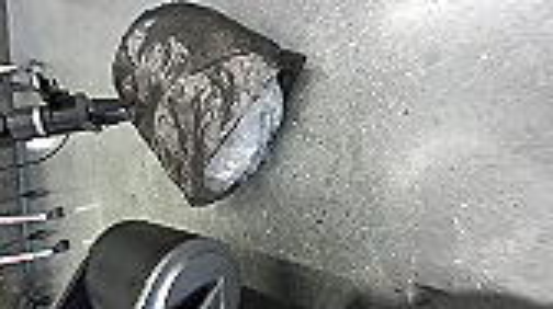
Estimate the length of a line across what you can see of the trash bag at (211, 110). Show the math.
Actual span: about 32.3 cm
Endpoints: (114, 62), (270, 140)
Apparent span = sqrt((270 - 114)^2 + (140 - 62)^2) = 174 px
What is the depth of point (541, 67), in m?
0.332
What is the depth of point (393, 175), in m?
0.442
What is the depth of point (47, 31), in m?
1.494
